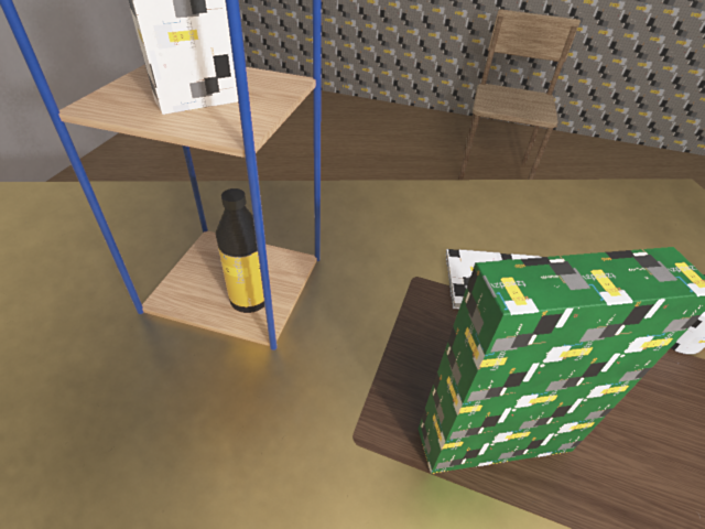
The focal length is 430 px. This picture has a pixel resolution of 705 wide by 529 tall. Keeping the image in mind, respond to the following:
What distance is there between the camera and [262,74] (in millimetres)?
558

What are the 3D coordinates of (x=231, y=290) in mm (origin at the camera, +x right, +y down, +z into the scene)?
(-179, 38, 642)

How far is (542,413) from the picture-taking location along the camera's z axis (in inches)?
17.64

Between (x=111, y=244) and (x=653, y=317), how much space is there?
1.991 ft

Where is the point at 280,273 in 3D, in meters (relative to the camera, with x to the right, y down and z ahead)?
(-0.123, 0.016, 0.735)

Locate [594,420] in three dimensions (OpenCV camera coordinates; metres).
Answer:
(0.271, 0.175, 0.485)

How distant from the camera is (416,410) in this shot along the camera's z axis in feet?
1.885

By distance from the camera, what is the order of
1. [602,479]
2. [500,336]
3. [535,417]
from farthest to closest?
[602,479] → [535,417] → [500,336]

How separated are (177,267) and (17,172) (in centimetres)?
213.2

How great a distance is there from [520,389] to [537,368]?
0.034 meters

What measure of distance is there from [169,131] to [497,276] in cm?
34.4

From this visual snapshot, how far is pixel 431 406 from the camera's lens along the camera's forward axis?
0.495 meters

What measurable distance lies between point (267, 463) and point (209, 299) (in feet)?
0.913

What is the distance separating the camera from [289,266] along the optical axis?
2.459ft

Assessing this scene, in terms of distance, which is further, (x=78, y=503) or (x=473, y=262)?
(x=473, y=262)

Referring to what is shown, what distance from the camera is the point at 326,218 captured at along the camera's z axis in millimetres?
865

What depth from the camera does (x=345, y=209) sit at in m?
0.889

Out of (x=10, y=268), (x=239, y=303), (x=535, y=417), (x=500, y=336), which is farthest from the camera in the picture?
(x=10, y=268)

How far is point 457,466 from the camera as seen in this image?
515mm

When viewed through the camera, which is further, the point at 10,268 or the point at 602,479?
the point at 10,268

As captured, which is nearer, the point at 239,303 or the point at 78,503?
the point at 78,503

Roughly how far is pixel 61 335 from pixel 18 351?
5.4 cm

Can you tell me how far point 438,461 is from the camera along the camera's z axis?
1.615 ft
